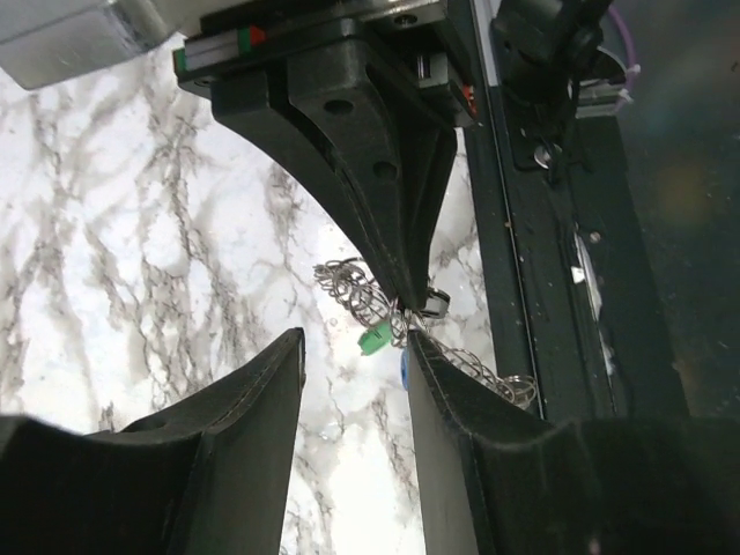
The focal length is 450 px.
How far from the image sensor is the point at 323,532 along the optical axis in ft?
1.299

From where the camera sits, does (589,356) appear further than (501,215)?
No

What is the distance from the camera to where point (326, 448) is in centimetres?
41.5

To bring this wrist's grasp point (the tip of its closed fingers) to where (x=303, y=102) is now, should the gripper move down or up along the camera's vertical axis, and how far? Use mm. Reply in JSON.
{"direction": "up", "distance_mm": 67}

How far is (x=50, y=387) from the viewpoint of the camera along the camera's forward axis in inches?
17.76

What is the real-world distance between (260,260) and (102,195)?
0.682ft

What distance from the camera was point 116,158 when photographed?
1.709 feet

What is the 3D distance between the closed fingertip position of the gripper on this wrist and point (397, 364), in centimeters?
29.0

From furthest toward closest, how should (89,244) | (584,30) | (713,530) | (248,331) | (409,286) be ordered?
1. (89,244)
2. (248,331)
3. (584,30)
4. (409,286)
5. (713,530)

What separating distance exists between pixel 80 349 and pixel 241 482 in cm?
47.4

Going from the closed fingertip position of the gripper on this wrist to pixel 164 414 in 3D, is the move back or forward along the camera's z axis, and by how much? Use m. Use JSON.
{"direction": "back", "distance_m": 0.069}

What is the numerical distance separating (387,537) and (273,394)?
353mm

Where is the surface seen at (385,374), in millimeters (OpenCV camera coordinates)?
(12, 86, 430)

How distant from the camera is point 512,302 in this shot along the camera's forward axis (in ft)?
1.458

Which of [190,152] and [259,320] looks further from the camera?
[190,152]

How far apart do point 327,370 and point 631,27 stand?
51.5cm

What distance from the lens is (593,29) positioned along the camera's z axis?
37.2 cm

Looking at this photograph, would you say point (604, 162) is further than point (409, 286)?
Yes

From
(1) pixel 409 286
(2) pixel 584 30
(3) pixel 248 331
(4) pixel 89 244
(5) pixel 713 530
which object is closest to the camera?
(5) pixel 713 530

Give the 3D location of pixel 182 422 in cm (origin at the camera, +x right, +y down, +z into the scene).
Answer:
(-3.1, 2.3, 7.4)

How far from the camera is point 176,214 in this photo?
49.5cm

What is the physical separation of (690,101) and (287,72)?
529 mm

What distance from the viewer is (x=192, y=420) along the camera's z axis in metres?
0.076

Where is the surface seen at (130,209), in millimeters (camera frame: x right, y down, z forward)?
(-271, -81, 501)

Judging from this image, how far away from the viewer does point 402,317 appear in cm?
20.9

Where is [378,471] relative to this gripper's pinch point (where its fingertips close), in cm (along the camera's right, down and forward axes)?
(1.1, 15.1, 25.7)

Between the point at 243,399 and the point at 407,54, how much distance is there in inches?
4.71
